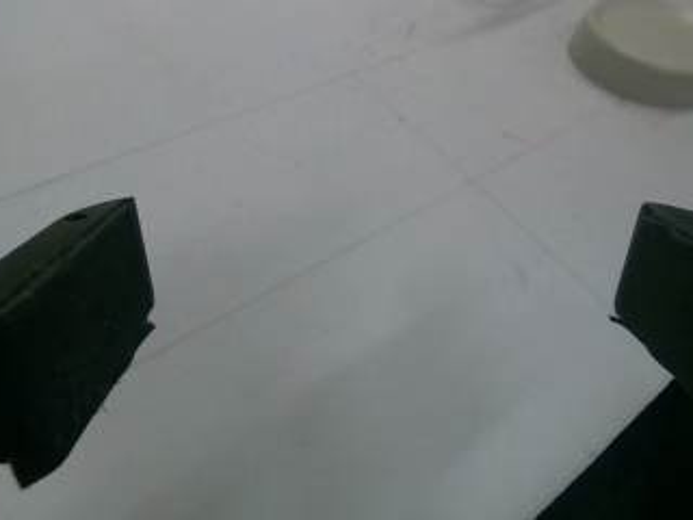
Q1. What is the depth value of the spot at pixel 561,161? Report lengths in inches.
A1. 8.5 in

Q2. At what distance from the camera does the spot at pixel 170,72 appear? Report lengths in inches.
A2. 9.1 in

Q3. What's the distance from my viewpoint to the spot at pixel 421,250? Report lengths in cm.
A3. 18.0 cm

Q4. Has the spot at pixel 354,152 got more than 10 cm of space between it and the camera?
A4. Yes

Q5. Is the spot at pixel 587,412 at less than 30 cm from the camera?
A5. Yes

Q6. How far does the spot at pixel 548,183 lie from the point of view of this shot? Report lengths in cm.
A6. 20.8 cm

